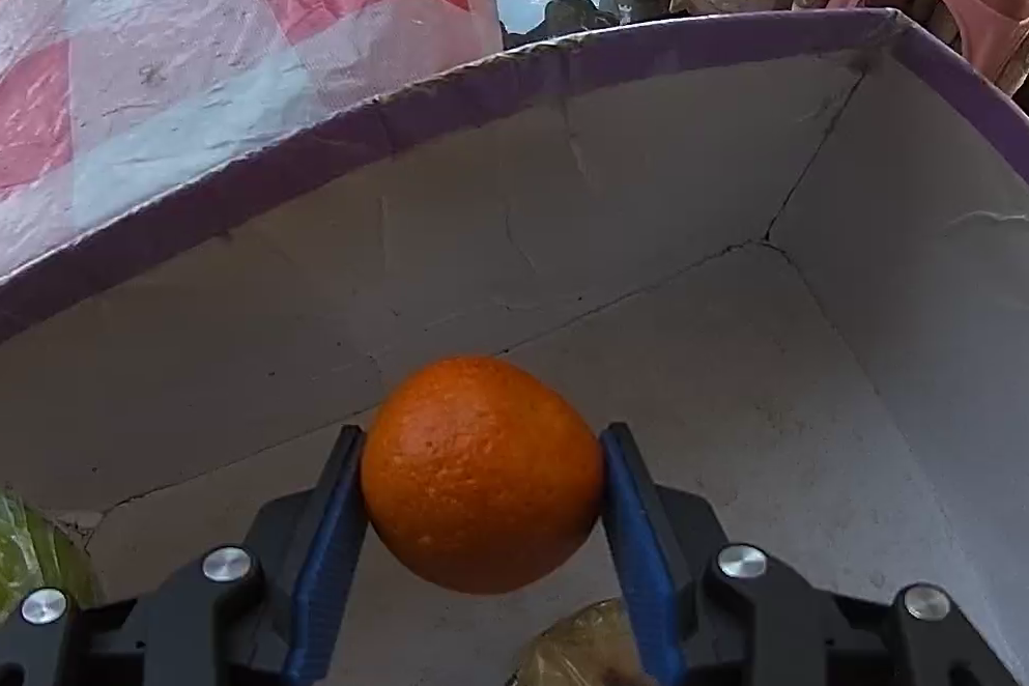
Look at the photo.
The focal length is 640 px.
The width across the orange works out to 4.1 cm.
Comparing how far the purple-rimmed cardboard box and the orange are from the camera, the farther is the purple-rimmed cardboard box.
